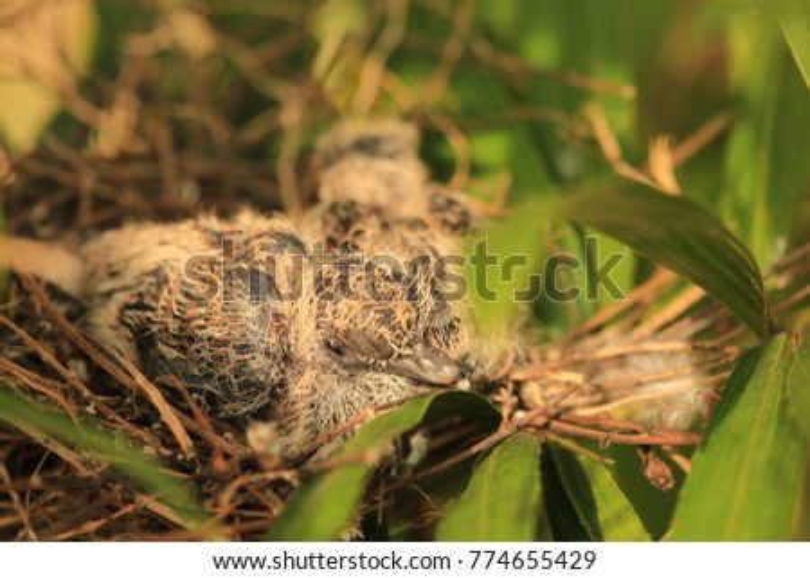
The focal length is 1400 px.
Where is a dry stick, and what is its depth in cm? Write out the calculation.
Location: (490, 440)
Endpoints: (387, 490), (578, 388)
Apparent span = sqrt((578 - 387)^2 + (490 - 388)^2) = 217 px
True span ≈ 4.2 cm
Distance = focal length * true span / apparent span = 1400 * 4.2 / 217 = 27.1 cm
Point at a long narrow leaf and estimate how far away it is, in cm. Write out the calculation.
Location: (348, 479)
Endpoints: (269, 539), (461, 391)
Apparent span = sqrt((461 - 269)^2 + (539 - 391)^2) = 242 px
True span ≈ 4.1 cm
Distance = focal length * true span / apparent span = 1400 * 4.1 / 242 = 23.7 cm
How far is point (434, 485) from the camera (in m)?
0.268
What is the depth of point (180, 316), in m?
0.284
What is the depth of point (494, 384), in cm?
28.2
